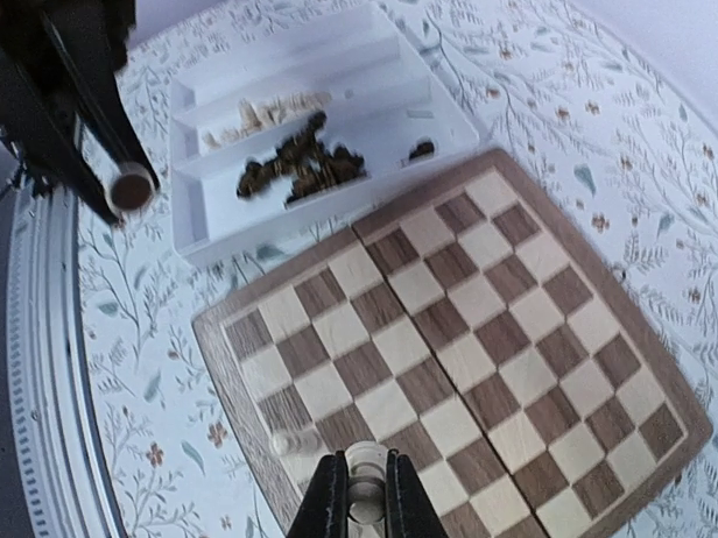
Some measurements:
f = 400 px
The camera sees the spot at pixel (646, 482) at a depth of 18.6 centimetres.
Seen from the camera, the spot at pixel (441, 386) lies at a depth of 23.8 centimetres.
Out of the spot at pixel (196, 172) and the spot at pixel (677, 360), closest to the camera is the spot at pixel (677, 360).
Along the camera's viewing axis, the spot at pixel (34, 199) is 42.1 centimetres out.
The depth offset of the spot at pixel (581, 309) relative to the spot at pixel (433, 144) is -8.5 centimetres.
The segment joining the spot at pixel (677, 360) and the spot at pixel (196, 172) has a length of 45.4 centimetres.
